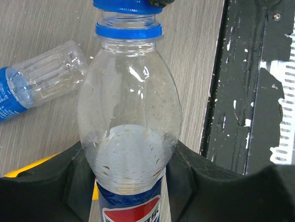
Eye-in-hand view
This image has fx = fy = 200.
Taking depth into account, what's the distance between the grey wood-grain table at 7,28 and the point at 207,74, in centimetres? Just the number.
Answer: 32.7
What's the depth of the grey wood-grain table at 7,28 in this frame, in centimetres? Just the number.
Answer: 30.1
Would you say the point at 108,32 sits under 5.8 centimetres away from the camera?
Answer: no
